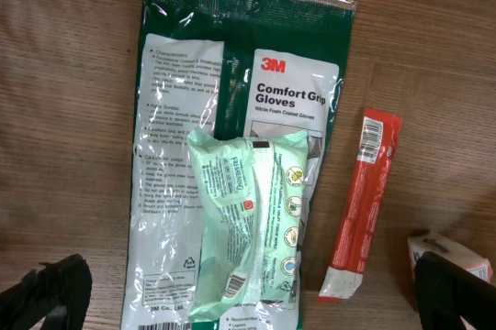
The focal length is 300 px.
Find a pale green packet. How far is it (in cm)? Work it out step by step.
Pixel: (247, 168)
Edges: (247, 137), (247, 302)
Span in pixels = 302 - 137 = 165 px
Real span ≈ 10.8 cm
Distance = focal length · real span / span in pixels = 300 · 10.8 / 165 = 19.6 cm
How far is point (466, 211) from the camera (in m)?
0.247
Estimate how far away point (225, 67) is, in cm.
19.4
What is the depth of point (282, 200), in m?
0.186
